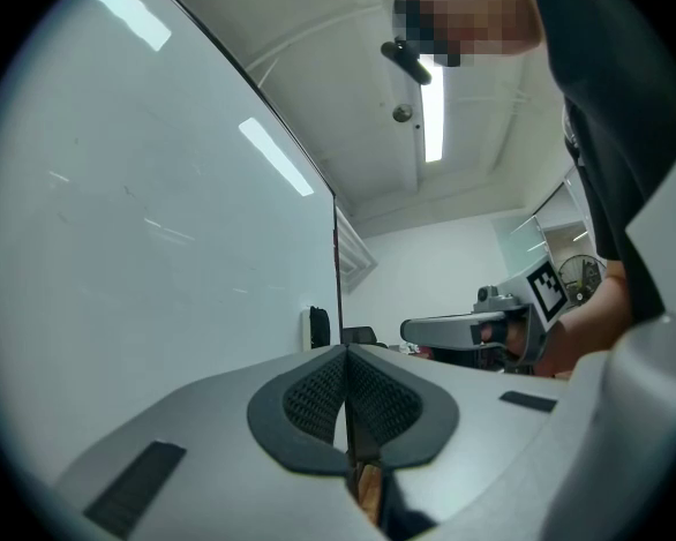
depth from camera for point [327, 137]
It's 179.8cm away.
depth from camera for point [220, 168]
It's 19.6cm away.
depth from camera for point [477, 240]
It's 207.0cm away.
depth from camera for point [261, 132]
It's 27.3cm away.
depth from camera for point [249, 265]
It's 23.7cm away.
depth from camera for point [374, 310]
It's 247.6cm away.
